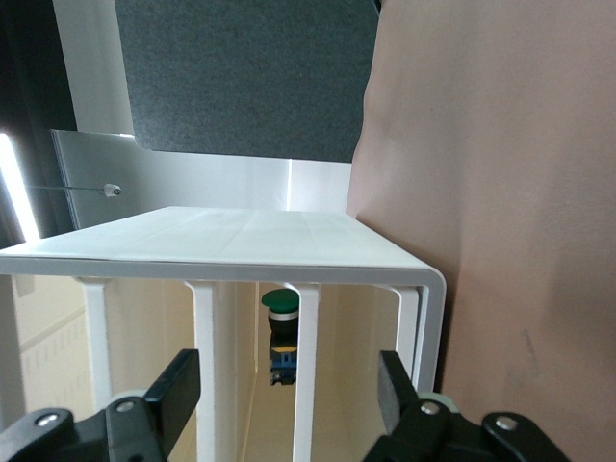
**Which would the camera see as farther away: the cabinet @ (231, 250) or the small green-capped push button @ (280, 332)?**
My answer is the small green-capped push button.

**What depth would a depth sensor at the camera report for the point at (478, 209) (cm)?**
About 21.6 centimeters.

**From where the camera sits, does the point at (506, 305) lie nearer than the point at (471, 325)?**
Yes.

**How far does the camera sit from the point at (474, 257) (cm)?**
Estimated at 21.6 centimeters.

